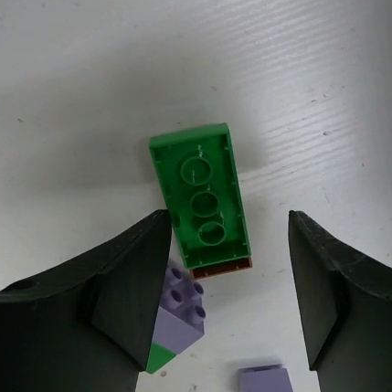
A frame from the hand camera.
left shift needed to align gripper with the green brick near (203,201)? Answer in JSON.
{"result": true}
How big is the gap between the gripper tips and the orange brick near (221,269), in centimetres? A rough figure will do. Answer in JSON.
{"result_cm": 4}
